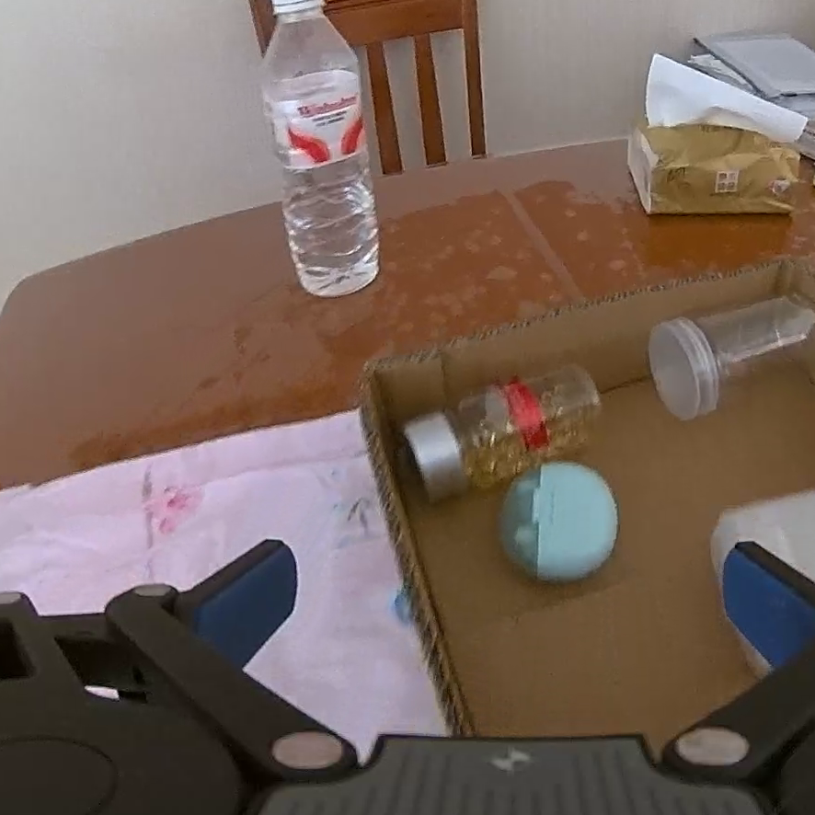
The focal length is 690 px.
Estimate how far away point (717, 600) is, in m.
0.28
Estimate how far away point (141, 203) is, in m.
1.11
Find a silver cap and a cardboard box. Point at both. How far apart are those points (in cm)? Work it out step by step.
Silver cap: pixel (433, 442), depth ≈ 29.8 cm
Cardboard box: pixel (622, 650), depth ≈ 26.5 cm
Offset in the image plane ≈ 11.6 cm
Depth offset = 29.8 − 26.5 = 3.3 cm
Total distance = √(offset in the image plane² + depth offset²) = √(11.6² + 3.3²) = 12.1 cm
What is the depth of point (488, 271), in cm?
48.9
